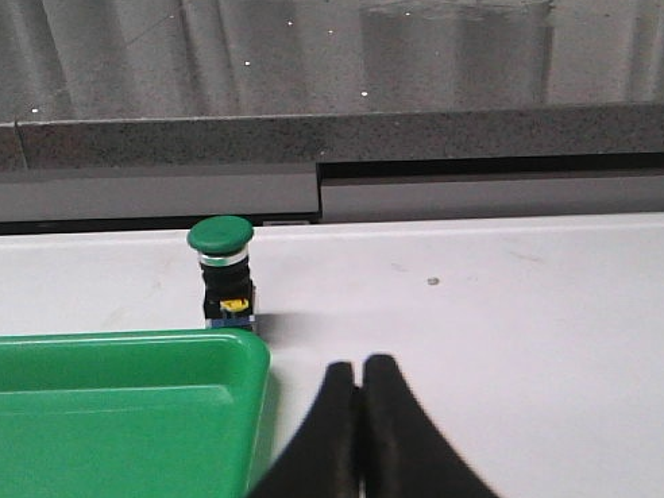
Would a leftward sideways sweep of the gripper, in the camera's view, be the direction that could clip the green button at <222, 235>?
A) yes B) no
Answer:
A
Should a centred tool travel towards or away from the left side of the frame to grab the green tray at <99, 448>?
A) away from B) towards
Answer:
B
Say the green button at <222, 235> is blown rightward. Does it drift toward the middle or the edge of the image?
A) the middle B) the edge
Answer:
A
Which side of the image, left or right, is nearer to the green tray at <99, 448>?
A) right B) left
Answer:
B
